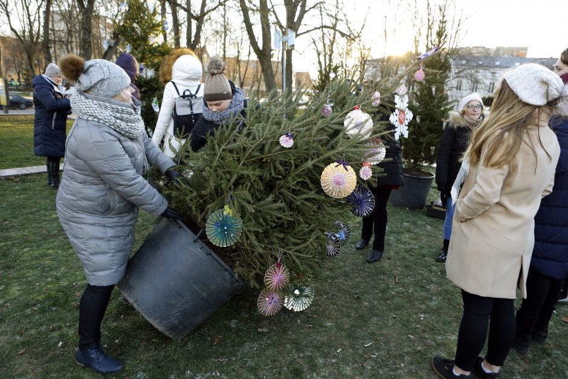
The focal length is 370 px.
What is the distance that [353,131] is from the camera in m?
2.37

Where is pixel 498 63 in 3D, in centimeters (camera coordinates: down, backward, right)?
(-1753, -5212, 2988)

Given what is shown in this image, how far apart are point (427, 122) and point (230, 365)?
5.43 metres

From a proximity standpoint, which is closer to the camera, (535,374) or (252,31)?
(535,374)

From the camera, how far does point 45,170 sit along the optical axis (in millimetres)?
7047

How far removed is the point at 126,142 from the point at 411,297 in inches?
103

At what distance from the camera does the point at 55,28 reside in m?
28.6

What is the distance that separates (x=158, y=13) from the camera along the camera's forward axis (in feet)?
21.7

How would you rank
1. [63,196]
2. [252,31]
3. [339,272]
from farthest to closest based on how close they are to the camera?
[252,31] > [339,272] > [63,196]

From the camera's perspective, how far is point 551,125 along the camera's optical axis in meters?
2.23

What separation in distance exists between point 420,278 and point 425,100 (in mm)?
3872

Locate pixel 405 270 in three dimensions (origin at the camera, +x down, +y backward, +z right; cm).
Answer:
(82, -379, 124)

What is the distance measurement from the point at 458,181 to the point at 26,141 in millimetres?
11469

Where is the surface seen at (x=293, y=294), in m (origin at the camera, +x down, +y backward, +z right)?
(0.68, -2.41, 0.06)

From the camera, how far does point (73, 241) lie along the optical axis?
6.88ft

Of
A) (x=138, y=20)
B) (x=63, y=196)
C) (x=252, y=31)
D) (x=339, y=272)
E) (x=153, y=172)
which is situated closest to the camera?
(x=63, y=196)

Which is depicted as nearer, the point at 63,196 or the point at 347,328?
the point at 63,196

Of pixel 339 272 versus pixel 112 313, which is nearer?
pixel 112 313

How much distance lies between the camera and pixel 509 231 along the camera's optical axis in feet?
6.29

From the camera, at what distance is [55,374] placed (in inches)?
85.0

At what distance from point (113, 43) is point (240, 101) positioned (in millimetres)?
6075

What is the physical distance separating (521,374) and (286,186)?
1919mm

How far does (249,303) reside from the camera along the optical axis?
3027 mm
